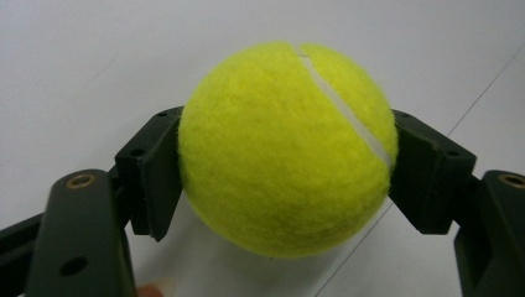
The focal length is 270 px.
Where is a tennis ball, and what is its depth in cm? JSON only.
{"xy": [289, 139], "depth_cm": 5.1}
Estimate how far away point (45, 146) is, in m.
0.11
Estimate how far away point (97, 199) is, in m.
0.06
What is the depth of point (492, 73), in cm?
17.4
